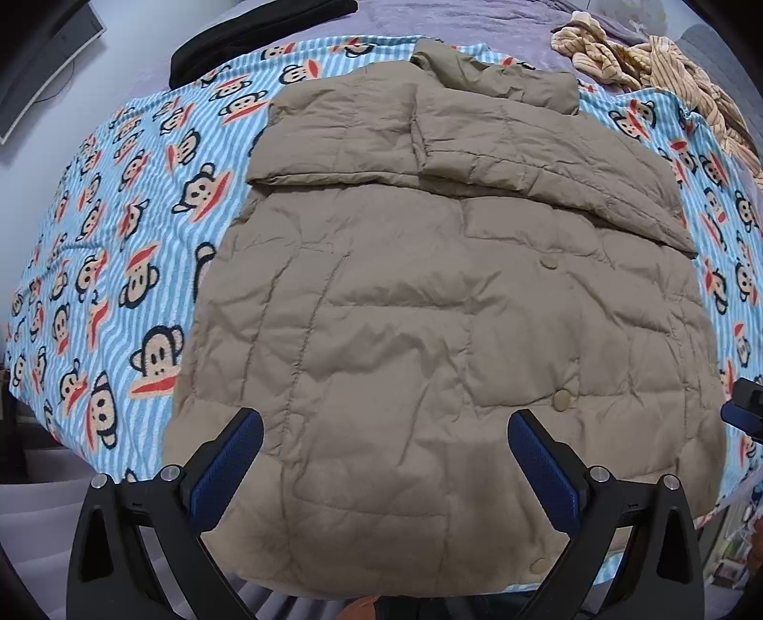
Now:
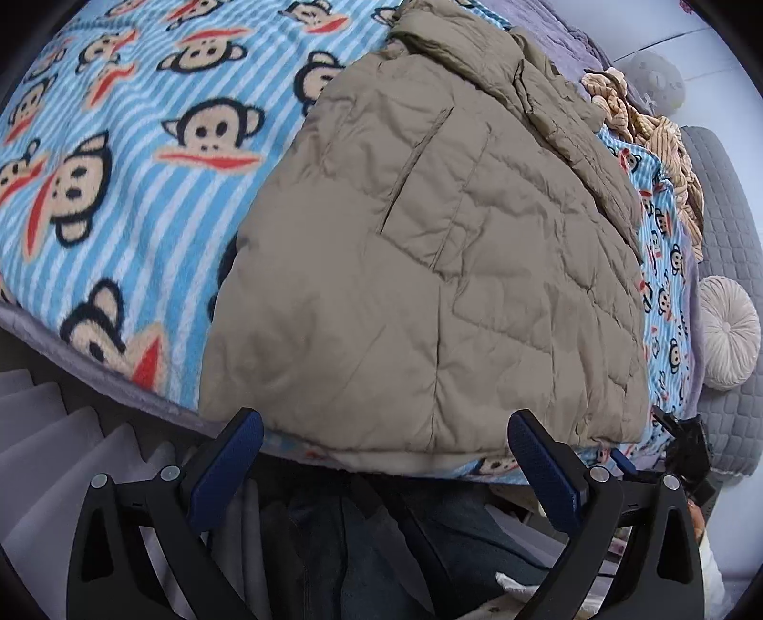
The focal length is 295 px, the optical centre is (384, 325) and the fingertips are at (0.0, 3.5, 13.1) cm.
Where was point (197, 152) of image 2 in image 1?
[153, 379]
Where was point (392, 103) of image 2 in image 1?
[224, 308]
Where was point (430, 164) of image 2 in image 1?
[259, 360]
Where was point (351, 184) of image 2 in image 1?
[216, 399]
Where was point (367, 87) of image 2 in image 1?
[208, 300]
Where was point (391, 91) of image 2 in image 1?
[225, 292]
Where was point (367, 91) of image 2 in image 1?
[207, 305]
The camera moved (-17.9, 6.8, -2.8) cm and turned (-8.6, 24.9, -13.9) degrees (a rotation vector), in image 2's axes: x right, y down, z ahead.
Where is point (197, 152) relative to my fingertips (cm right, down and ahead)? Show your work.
Match in image 1: (153, 379)
Lens distortion: too large to triangulate
Estimated depth ≈ 12.8 cm
Right of the camera ≈ -11.3 cm
Down from the camera ≈ -10.4 cm
Offset = (right, down, depth) − fingertips = (-11.3, -10.4, 12.8) − (0.0, 3.5, 13.1) = (-11.3, -13.9, -0.3) cm
Between the fingers? no
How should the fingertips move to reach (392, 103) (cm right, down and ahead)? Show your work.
Match in image 1: (224, 308)
Lens distortion: too large to triangulate
Estimated depth ≈ 14.9 cm
Right of the camera ≈ 0.6 cm
Down from the camera ≈ -14.2 cm
Offset = (right, down, depth) − fingertips = (0.6, -14.2, 14.9) − (0.0, 3.5, 13.1) = (0.6, -17.7, 1.8) cm
Between the fingers? no
